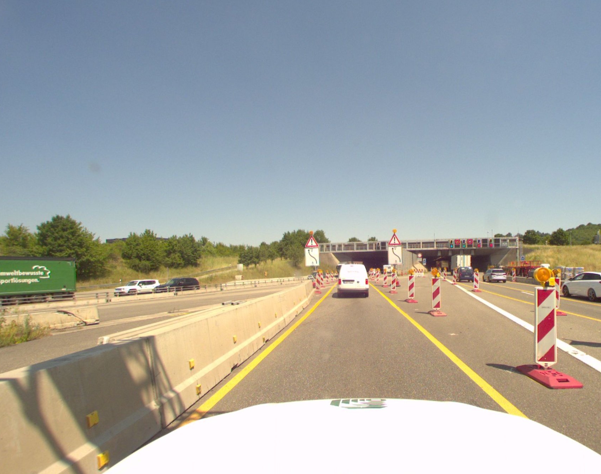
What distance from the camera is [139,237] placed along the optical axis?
246 feet

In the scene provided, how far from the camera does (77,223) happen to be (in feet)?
201

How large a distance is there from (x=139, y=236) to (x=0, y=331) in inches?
2768

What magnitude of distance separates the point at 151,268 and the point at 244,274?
56.9 ft

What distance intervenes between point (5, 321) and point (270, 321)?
6987mm

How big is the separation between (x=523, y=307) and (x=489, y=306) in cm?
132

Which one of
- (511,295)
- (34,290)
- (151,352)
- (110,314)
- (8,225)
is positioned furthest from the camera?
(8,225)

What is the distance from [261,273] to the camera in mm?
77552

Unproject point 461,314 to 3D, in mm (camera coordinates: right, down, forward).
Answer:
(5534, 2565, 10826)

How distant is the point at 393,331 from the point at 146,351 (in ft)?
20.1

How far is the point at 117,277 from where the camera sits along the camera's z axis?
2498 inches

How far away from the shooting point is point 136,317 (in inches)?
517

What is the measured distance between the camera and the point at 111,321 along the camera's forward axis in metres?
12.2

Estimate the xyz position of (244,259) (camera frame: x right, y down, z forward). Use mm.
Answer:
(-11640, 4959, 78932)

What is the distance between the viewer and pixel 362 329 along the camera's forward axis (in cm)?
855

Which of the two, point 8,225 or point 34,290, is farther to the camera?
point 8,225

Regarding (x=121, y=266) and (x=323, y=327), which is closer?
(x=323, y=327)

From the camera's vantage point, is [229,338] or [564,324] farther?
[564,324]

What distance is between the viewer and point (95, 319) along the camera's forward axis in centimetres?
1134

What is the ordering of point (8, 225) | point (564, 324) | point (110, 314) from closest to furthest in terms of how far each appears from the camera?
point (564, 324), point (110, 314), point (8, 225)

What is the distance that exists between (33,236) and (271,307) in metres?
62.2

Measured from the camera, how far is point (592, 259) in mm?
49520

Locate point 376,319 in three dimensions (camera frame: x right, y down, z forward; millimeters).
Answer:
(2386, 2499, 10203)
